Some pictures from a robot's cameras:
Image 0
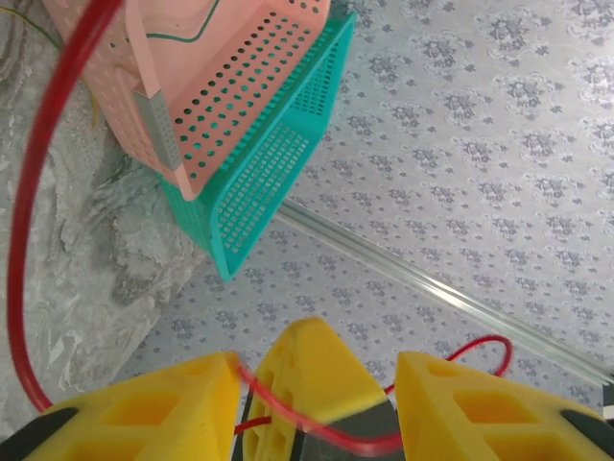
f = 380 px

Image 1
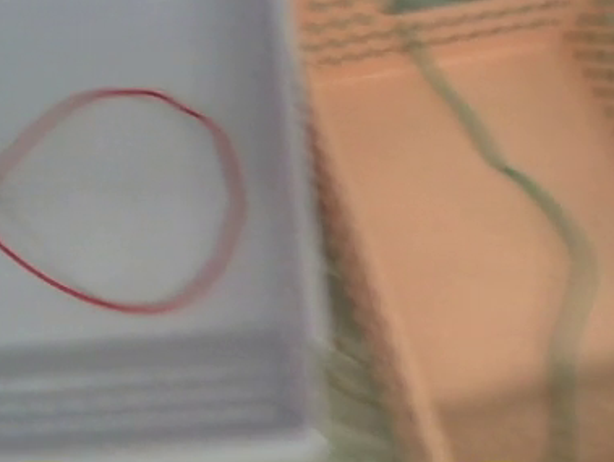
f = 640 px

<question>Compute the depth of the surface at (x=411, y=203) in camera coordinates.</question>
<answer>About 38.7 centimetres</answer>
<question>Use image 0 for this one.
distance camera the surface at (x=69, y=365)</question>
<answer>About 46.0 centimetres</answer>
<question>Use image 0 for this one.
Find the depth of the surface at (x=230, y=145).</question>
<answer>About 37.7 centimetres</answer>
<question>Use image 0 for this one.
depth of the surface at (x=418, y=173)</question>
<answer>About 69.6 centimetres</answer>
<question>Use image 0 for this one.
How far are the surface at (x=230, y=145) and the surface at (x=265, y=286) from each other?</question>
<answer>About 50.3 centimetres</answer>
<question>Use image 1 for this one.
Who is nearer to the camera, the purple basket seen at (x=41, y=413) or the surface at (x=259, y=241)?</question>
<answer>The purple basket seen at (x=41, y=413)</answer>
